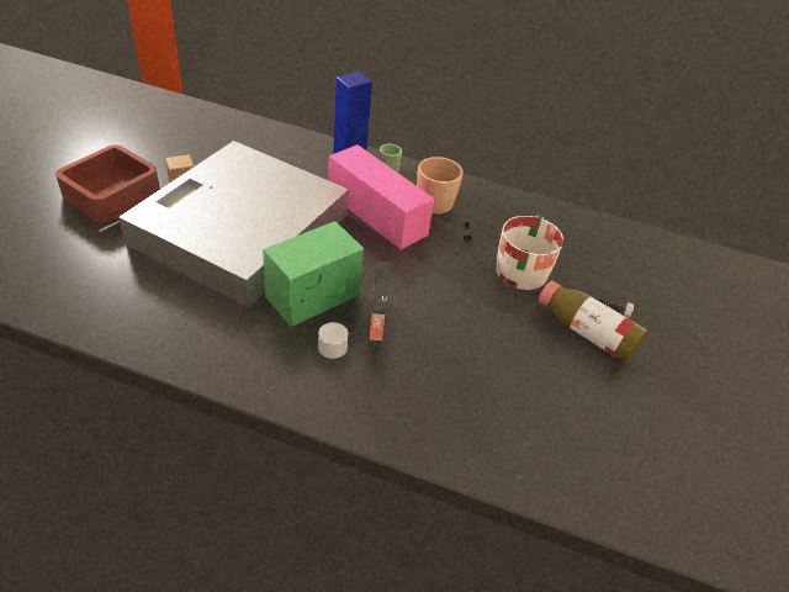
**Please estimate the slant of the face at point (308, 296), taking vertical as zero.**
1 degree

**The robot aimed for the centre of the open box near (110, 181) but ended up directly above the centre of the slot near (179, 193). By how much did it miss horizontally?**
4.4 inches

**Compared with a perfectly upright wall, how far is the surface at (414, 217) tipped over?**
0 degrees

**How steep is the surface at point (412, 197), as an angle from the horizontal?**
0 degrees

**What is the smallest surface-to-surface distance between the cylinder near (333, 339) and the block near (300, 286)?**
1.4 inches

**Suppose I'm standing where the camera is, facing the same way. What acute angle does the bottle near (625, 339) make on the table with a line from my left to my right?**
42 degrees

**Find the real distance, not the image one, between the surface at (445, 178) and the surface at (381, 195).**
5.4 inches

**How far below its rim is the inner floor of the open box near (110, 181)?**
1.1 inches

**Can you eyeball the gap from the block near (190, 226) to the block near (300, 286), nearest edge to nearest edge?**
0.2 inches

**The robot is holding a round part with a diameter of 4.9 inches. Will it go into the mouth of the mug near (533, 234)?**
no

